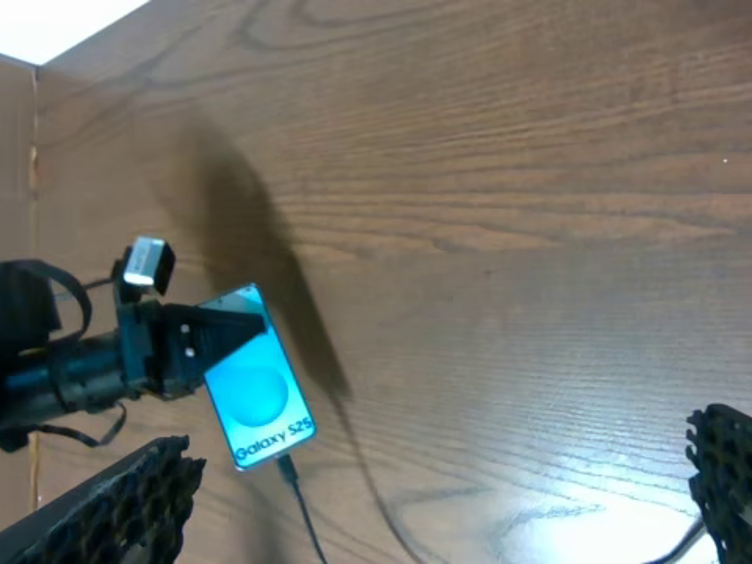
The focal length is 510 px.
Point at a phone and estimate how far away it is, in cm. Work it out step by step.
Location: (262, 409)
Opposite edges: (210, 393), (288, 360)
Apparent span = sqrt((288 - 210)^2 + (393 - 360)^2) = 85 px
Actual span ≈ 6.7 cm
Distance = focal length * actual span / apparent span = 510 * 6.7 / 85 = 40.2 cm
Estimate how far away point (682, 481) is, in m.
0.09
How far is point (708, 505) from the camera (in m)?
0.08
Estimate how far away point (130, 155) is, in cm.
65.8
